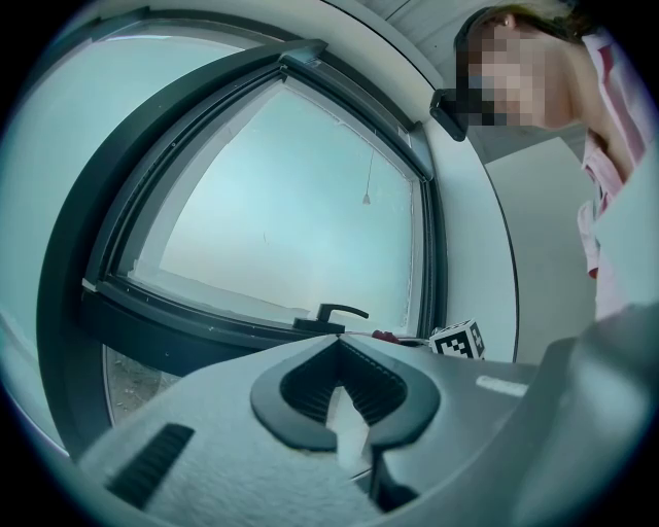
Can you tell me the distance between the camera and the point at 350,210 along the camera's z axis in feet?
1.46

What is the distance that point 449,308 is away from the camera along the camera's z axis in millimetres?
504

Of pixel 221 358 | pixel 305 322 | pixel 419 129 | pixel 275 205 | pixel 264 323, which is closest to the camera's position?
pixel 221 358

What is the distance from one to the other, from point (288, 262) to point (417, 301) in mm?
485

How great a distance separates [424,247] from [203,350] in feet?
2.35

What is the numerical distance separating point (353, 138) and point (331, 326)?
66.3 centimetres

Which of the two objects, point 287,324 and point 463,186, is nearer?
point 287,324

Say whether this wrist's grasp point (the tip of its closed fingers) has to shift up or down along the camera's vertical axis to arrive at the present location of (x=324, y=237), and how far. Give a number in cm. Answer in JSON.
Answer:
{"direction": "up", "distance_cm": 11.6}

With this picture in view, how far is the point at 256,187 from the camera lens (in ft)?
1.00

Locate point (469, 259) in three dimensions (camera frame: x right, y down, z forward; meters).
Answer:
(0.537, -0.009, 0.503)

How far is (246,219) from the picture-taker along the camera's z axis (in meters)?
0.29

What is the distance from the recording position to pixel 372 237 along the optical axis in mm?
481

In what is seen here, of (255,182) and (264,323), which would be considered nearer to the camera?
(264,323)

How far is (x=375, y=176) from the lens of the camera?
54.4 centimetres

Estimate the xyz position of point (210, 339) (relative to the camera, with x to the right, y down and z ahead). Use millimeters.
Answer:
(-163, 102, 163)

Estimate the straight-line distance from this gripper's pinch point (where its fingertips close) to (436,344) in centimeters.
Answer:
19.5

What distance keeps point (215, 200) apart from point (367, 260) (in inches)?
15.98

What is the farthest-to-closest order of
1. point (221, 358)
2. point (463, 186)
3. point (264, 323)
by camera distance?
1. point (463, 186)
2. point (264, 323)
3. point (221, 358)

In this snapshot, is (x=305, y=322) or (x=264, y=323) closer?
(x=264, y=323)

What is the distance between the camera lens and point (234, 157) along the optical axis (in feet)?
0.92

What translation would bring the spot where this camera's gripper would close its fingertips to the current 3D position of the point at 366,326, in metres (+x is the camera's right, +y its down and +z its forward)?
(0.085, 0.130, 0.308)

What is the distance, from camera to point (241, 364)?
0.07 m

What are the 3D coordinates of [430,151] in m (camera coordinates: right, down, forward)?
(0.595, -0.675, 0.740)

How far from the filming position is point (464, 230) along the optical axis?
21.25 inches

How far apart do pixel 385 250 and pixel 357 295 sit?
196 mm

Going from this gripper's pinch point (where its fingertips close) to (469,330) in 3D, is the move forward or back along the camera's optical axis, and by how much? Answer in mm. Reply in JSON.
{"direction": "forward", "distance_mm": 69}

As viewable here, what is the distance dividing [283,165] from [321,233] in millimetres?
200
